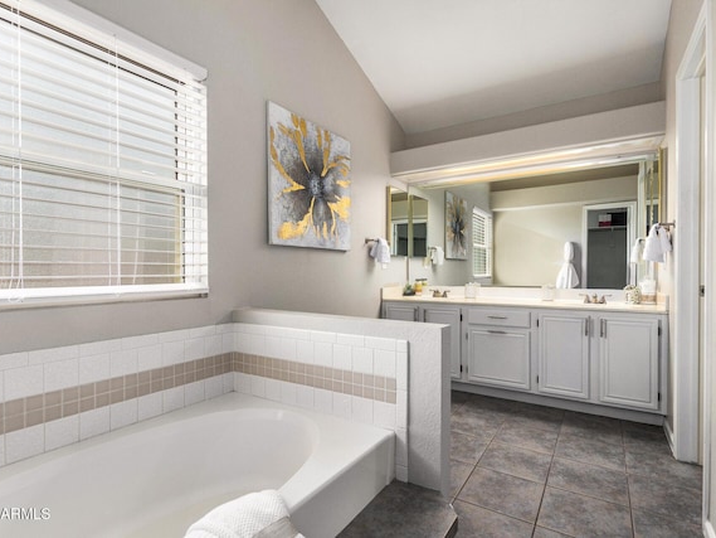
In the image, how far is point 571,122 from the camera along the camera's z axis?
3091 millimetres

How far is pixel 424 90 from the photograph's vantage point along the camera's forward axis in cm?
357

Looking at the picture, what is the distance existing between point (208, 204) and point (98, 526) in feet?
4.71

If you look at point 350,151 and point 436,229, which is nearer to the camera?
point 350,151

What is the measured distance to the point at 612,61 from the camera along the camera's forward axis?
295cm

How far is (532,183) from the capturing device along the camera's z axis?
3564 millimetres

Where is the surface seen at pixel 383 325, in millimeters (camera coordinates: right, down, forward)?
(111, 248, 1752)

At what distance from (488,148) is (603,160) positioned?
35.7 inches

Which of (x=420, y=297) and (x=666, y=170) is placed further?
(x=420, y=297)

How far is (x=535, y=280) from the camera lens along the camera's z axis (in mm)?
3569

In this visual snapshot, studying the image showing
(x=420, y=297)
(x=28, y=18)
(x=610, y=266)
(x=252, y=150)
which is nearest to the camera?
(x=28, y=18)

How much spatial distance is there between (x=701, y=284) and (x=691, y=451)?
0.94 meters

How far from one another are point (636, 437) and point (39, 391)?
10.6ft

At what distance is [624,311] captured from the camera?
2716 mm

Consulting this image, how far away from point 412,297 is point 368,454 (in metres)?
2.38

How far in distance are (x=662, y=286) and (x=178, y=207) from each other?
3.14 meters

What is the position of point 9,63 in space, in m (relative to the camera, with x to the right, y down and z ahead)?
(-1.26, -0.74, 1.46)

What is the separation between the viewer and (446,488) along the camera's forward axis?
1641 mm

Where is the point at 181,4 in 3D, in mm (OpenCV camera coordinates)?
(-876, -1315, 1999)

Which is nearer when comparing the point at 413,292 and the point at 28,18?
the point at 28,18

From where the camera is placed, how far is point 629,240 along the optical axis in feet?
10.2

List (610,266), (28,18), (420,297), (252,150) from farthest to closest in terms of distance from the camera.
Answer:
(420,297) > (610,266) > (252,150) > (28,18)

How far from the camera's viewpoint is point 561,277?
136 inches
